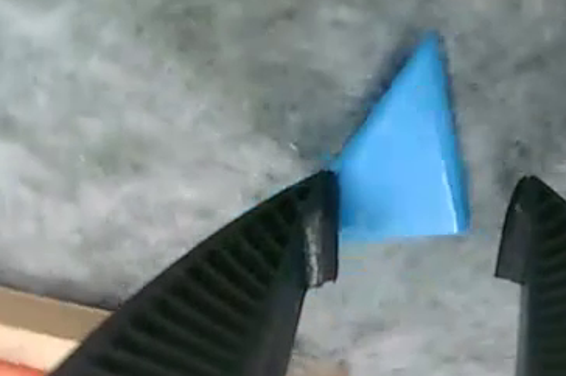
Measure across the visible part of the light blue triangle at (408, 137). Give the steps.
Physical size ≈ 1.9 cm
Edge pixels: (344, 146), (454, 132)
Size in the image = sqrt((454 - 344)^2 + (146 - 132)^2) = 111 px
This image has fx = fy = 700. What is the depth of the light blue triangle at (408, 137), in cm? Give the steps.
Depth = focal length * physical size / size in the image = 700 * 1.9 / 111 = 12.0 cm
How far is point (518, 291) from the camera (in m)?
0.136
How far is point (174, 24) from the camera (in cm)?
11.4
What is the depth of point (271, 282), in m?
0.100
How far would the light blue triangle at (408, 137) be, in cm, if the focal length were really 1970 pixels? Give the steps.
Depth = focal length * physical size / size in the image = 1970 * 1.9 / 111 = 33.7 cm
